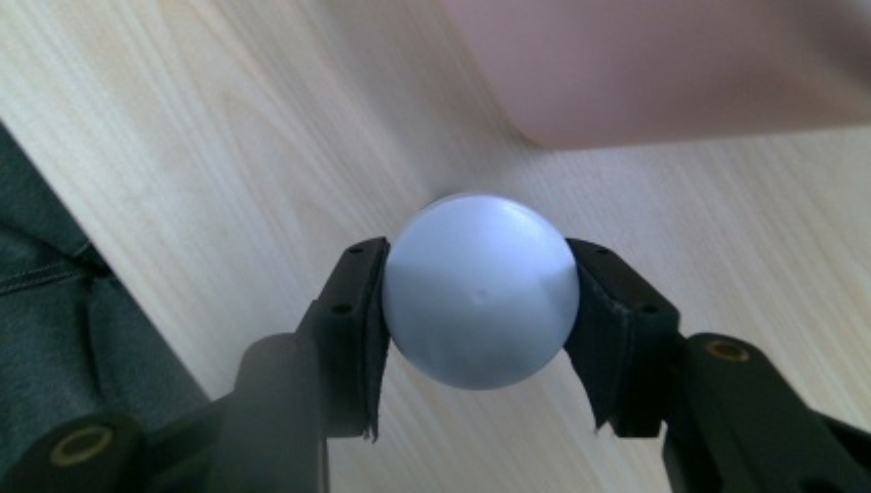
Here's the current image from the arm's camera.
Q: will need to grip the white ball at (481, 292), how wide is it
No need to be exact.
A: 0.04 metres wide.
